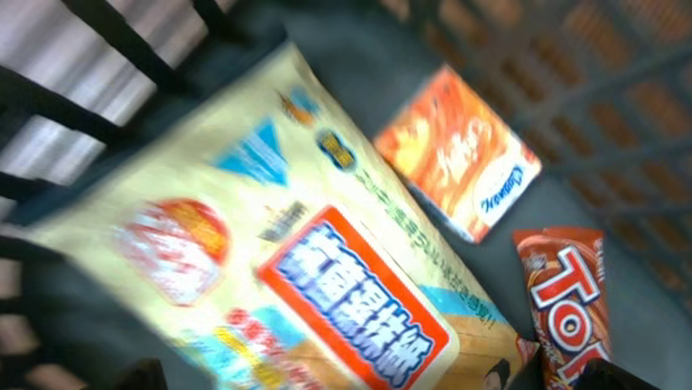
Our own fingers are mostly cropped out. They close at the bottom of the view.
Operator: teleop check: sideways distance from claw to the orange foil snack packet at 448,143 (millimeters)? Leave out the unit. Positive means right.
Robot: 40
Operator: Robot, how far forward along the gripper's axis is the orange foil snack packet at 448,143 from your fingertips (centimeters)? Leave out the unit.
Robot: 13.2
